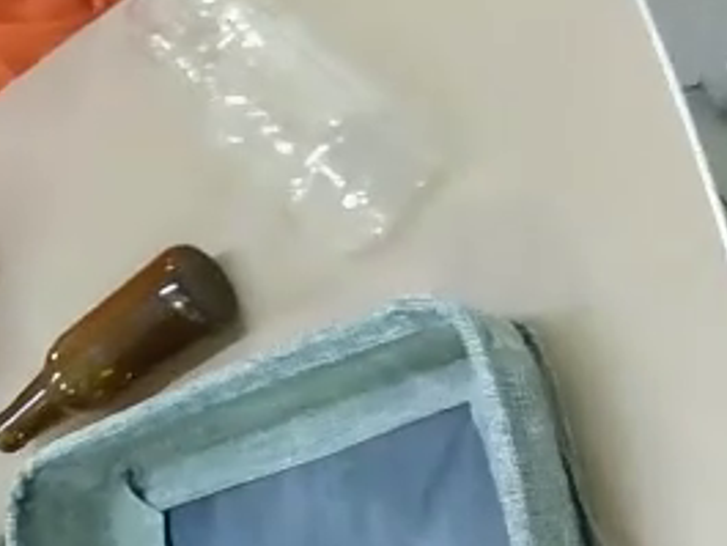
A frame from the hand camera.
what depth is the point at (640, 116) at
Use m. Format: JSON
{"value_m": 0.448}

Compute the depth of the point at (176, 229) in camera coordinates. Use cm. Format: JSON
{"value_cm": 59.8}

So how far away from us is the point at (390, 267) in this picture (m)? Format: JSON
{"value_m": 0.506}

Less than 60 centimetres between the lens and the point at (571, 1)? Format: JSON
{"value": true}

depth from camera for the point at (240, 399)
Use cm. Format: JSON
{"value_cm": 46.2}

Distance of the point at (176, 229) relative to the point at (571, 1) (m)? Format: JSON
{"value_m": 0.272}

